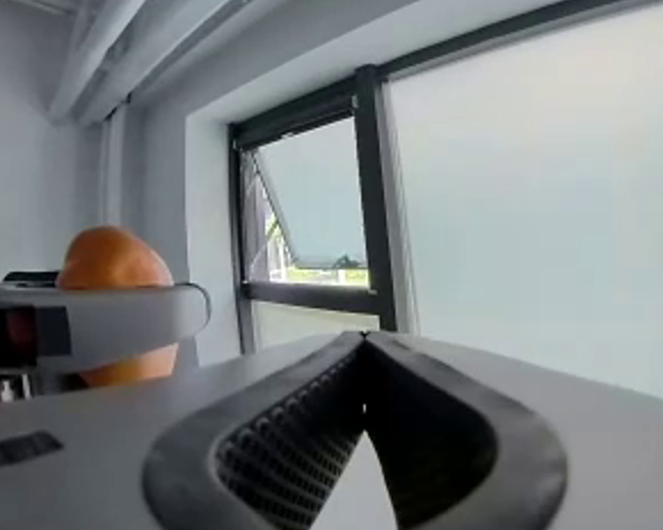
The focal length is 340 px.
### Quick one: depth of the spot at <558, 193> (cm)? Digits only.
89.0

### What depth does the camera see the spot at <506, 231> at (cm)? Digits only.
101.7

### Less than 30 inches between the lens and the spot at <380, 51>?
no

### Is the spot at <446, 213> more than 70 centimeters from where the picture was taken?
yes

